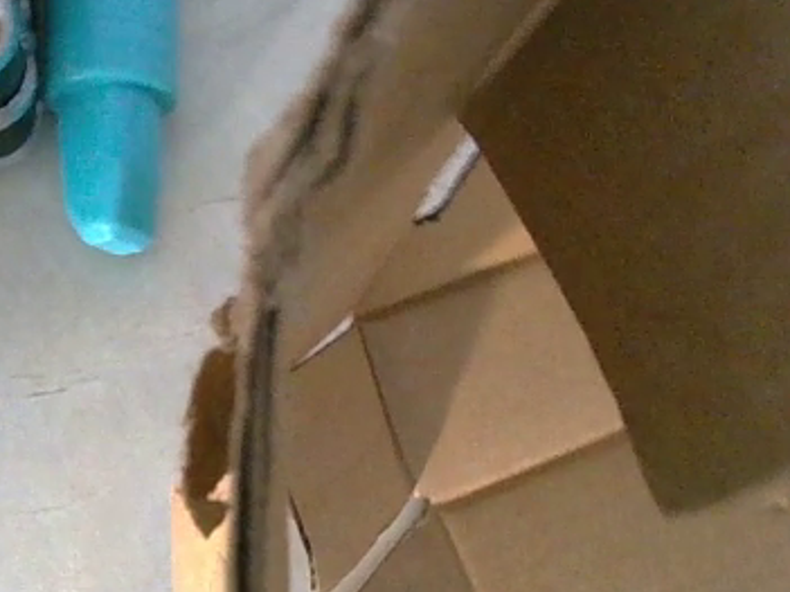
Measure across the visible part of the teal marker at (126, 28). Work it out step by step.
Actual size ≈ 3.1 cm
Opposite edges: (48, 28), (178, 28)
Size in pixels = 178 - 48 = 130 px
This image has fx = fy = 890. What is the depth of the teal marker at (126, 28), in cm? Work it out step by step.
Depth = focal length × actual size / size in pixels = 890 × 3.1 / 130 = 21.2 cm
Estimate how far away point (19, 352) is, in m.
0.213
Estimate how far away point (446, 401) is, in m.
0.213
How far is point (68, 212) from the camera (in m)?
0.205
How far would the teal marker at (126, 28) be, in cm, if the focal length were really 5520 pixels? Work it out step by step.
Depth = focal length × actual size / size in pixels = 5520 × 3.1 / 130 = 131.6 cm
